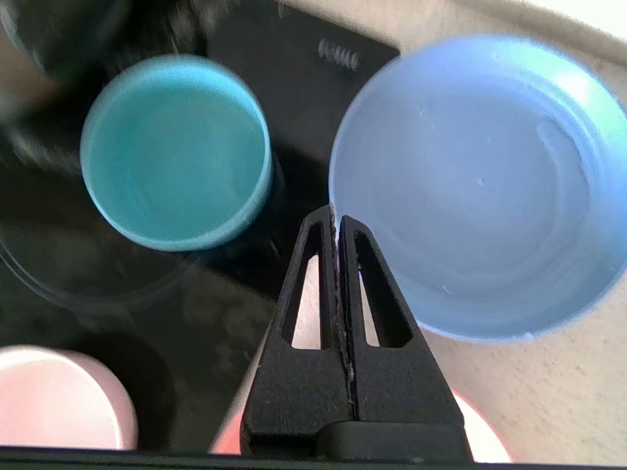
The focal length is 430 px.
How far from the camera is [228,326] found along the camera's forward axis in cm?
29.5

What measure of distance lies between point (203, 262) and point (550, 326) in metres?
0.227

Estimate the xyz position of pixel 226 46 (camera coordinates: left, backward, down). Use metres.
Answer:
(0.066, -0.317, -0.142)

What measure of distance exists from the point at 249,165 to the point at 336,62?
0.102m

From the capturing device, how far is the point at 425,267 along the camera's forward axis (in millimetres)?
291

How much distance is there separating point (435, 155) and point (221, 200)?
0.155 metres

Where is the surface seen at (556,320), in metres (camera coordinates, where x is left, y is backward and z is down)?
(-0.147, -0.263, 0.052)

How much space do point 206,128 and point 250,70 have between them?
0.062 metres

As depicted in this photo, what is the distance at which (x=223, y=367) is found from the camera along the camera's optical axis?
29.1cm

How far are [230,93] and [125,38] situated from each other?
4.83 inches

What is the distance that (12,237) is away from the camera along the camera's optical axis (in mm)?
304

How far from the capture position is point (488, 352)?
291mm

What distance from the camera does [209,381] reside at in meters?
0.290

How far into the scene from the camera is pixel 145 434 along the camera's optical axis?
28.4 cm

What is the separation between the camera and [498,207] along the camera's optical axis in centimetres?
30.3

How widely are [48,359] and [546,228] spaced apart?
351 mm

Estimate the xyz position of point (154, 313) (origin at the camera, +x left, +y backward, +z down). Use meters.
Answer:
(0.114, -0.296, 0.056)

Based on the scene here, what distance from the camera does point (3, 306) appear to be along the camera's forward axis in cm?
29.7
